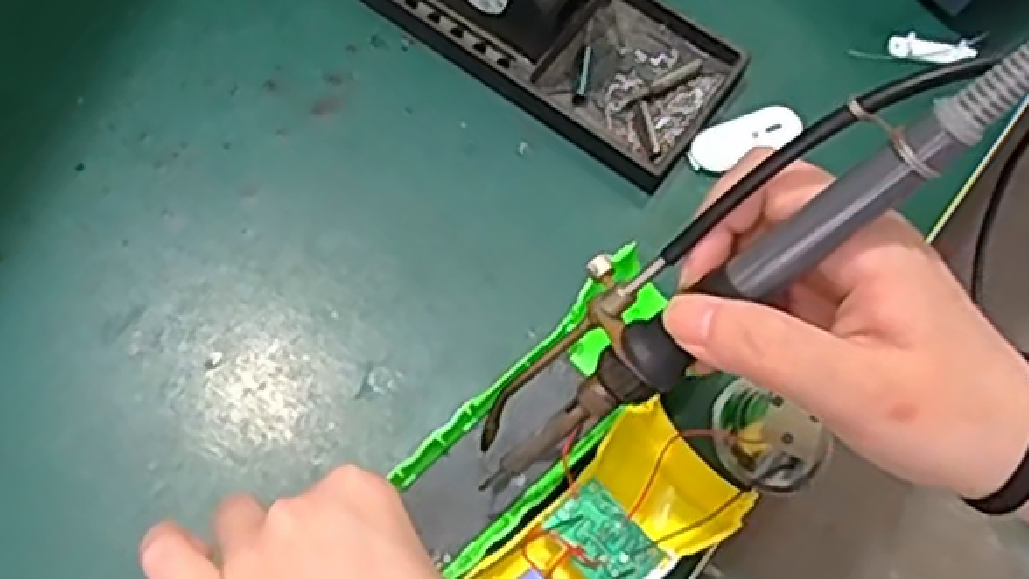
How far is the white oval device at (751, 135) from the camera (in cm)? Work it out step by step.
Edge pixels: (688, 163), (796, 113)
Real span ≈ 5.1 cm
Span in pixels = sqrt((796 - 688)^2 + (163 - 113)^2) = 119 px
Focal length ≈ 1020 px
Depth = focal length * real span / span in pixels = 1020 * 5.1 / 119 = 43.7 cm
